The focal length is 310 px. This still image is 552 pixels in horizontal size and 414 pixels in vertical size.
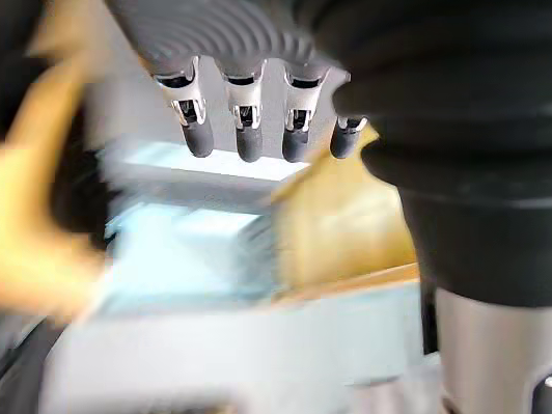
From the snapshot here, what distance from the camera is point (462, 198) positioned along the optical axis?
49mm

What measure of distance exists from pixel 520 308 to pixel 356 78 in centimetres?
5.0

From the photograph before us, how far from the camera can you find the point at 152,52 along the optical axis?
3.98 inches

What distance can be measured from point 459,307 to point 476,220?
19mm

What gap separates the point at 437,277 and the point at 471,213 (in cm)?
1.8

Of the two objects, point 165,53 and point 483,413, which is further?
point 165,53

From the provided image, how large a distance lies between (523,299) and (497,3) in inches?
1.73

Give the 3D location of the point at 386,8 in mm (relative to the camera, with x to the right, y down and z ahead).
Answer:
(18, -32, 51)

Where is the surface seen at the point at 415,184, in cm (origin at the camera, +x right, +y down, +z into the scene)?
(2.5, -0.4, 5.6)

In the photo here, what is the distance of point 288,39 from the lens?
0.092 meters

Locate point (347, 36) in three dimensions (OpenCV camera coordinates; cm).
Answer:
(1.4, -3.3, 6.2)

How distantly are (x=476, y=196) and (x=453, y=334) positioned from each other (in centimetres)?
3.1

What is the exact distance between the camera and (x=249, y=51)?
101 millimetres

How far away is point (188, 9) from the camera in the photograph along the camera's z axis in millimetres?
84

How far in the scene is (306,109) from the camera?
13.9 centimetres

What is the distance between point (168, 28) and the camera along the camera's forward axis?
0.297 feet

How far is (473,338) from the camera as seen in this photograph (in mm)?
57

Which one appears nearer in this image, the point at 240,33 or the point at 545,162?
the point at 545,162

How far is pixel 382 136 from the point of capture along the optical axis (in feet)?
0.212

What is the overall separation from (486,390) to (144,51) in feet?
0.409

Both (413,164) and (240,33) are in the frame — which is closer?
(413,164)
